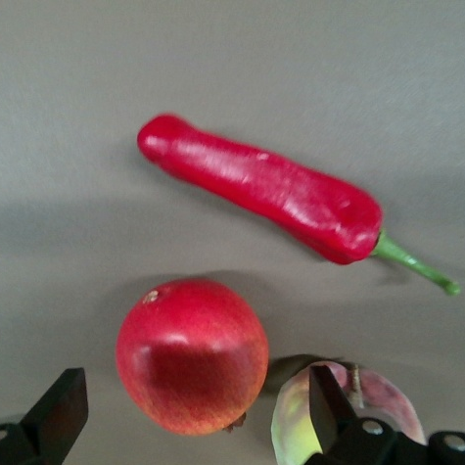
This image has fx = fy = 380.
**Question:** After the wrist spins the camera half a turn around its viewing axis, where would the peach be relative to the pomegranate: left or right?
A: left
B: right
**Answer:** A

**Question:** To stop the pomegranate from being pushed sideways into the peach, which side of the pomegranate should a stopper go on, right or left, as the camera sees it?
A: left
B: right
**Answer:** B

